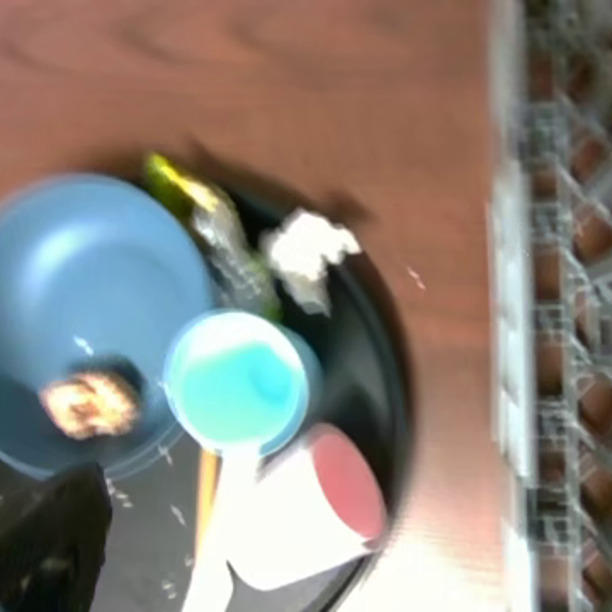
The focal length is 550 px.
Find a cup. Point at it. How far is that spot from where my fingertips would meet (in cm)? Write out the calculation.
Where the fingertips would meet: pixel (386, 506), depth ≈ 9.5 cm
Cup: pixel (311, 526), depth ≈ 31.1 cm
Forward = object depth - fingertip depth = 31.1 - 9.5 = 21.6 cm
Right of the fingertips ≈ -4.3 cm
Down from the fingertips ≈ 9.1 cm
Total distance = √(forward² + right² + down²) = √(21.6² + (-4.3)² + 9.1²) = 23.8 cm
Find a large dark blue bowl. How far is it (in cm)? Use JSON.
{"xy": [77, 289], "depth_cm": 41.5}
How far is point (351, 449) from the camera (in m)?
0.369
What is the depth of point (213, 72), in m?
0.419
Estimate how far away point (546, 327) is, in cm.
35.7
